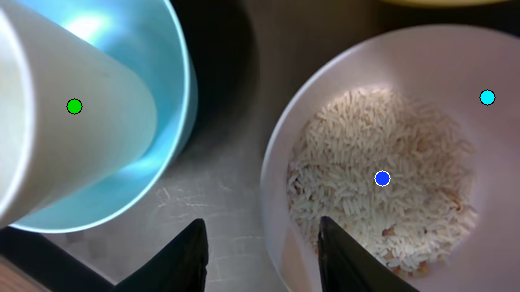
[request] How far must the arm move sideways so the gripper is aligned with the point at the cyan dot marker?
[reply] right: 10.3cm
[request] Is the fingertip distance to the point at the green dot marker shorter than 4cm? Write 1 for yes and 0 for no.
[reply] 0
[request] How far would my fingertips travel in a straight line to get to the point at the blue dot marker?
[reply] ~7.5cm
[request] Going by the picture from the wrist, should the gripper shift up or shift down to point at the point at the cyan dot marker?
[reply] up
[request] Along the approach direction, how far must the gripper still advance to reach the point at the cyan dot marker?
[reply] ~4.4cm
